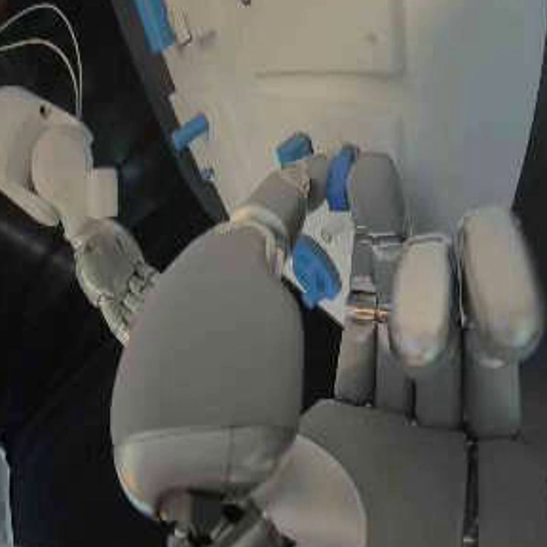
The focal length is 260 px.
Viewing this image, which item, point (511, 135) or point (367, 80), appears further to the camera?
point (367, 80)

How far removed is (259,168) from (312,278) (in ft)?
0.305

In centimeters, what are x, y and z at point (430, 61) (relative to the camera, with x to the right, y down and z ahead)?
(5.5, -6.4, 6.9)

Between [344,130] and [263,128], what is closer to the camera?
[344,130]

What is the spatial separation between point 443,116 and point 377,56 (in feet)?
0.109

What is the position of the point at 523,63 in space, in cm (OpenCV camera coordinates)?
(7.7, -5.5, 4.4)

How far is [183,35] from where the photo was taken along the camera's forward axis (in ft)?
0.526

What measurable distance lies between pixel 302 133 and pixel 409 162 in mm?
65

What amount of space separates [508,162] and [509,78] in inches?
1.06

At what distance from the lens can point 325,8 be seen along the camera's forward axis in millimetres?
82

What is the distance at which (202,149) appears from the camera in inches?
11.97

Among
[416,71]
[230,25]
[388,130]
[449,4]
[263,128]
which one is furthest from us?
[263,128]

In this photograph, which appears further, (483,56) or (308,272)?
(308,272)

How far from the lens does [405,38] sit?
71 millimetres

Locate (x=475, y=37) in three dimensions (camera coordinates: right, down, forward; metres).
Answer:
(0.064, -0.064, 0.052)

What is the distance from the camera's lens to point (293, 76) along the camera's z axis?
0.127 meters

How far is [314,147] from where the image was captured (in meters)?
0.144

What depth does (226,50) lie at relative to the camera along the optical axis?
159 millimetres

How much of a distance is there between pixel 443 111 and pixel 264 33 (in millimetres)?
100

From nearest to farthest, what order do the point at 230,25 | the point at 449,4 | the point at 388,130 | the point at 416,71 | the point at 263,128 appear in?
the point at 449,4 < the point at 416,71 < the point at 388,130 < the point at 230,25 < the point at 263,128

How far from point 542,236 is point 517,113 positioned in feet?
0.152

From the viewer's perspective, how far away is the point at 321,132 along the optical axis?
13.3 cm

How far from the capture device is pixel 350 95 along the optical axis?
0.346ft
